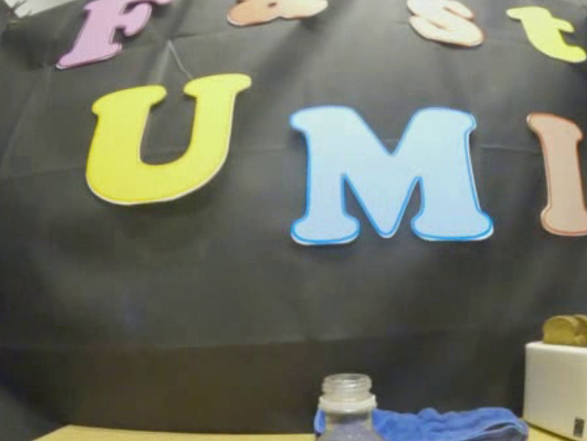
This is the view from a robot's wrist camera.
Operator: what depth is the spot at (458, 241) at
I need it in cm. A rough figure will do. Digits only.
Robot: 72
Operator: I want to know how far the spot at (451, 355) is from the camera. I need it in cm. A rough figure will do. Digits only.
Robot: 65
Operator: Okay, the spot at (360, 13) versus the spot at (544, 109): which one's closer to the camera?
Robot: spot at (544, 109)
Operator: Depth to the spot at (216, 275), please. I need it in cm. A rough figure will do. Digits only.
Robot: 72
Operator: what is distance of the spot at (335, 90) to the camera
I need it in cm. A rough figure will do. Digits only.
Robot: 85
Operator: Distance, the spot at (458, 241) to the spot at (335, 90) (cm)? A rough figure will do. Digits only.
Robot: 43
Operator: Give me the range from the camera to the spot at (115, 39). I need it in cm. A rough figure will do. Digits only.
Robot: 98
